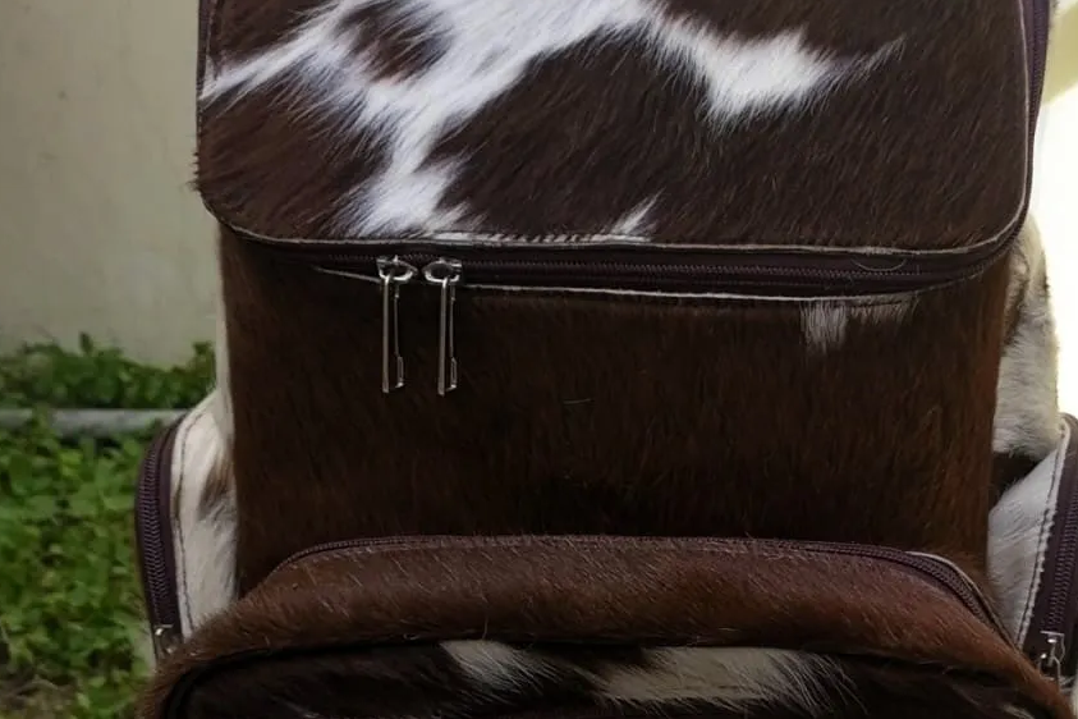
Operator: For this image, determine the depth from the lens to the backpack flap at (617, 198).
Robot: Maybe 74.8 cm.
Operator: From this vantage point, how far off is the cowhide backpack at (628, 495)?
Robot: Maybe 78.2 cm.
